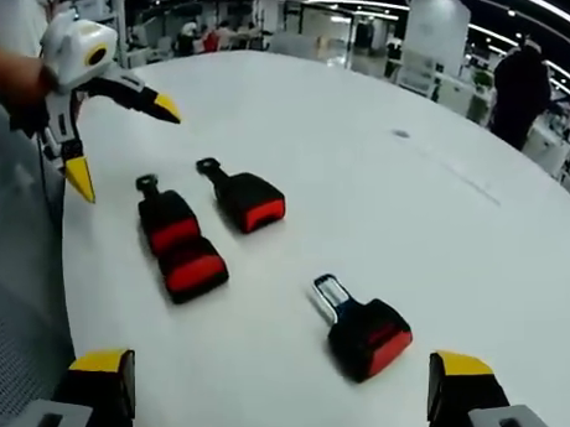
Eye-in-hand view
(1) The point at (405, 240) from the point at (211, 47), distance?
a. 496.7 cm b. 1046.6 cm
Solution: a. 496.7 cm
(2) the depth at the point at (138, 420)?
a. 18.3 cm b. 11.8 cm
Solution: b. 11.8 cm
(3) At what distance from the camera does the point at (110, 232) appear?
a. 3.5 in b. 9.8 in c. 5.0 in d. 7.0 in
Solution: b. 9.8 in
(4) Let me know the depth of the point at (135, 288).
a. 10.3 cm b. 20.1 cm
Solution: b. 20.1 cm
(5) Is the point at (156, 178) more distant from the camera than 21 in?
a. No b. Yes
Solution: a. No
